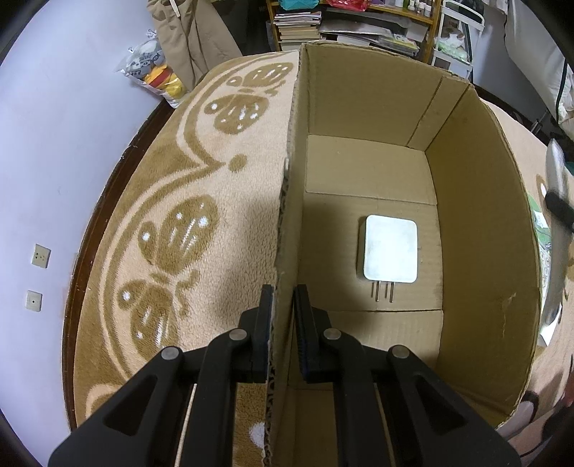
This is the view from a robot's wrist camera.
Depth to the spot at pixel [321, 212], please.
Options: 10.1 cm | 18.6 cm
18.6 cm
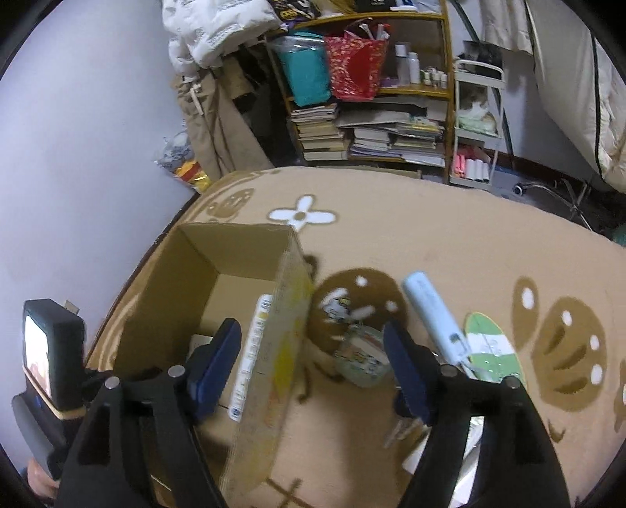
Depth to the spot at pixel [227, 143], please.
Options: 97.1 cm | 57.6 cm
97.1 cm
